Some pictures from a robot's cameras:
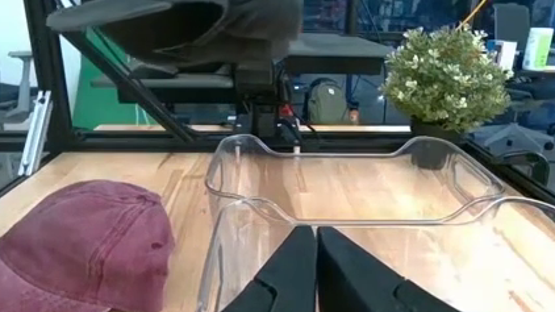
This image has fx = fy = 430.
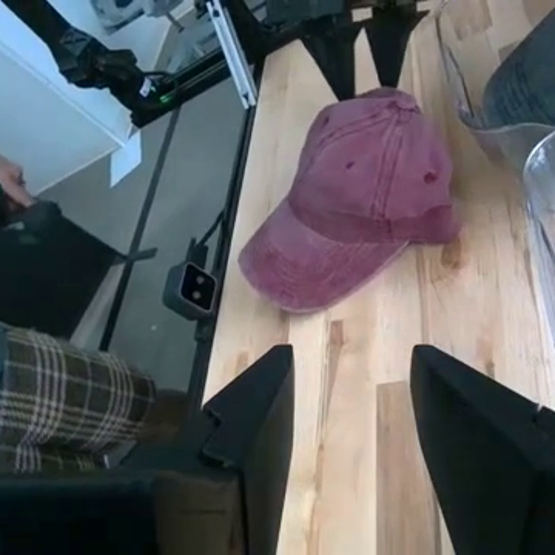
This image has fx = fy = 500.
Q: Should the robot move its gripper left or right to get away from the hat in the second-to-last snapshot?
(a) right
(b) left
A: (a)
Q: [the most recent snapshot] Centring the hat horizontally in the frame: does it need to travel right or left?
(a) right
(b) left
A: (b)
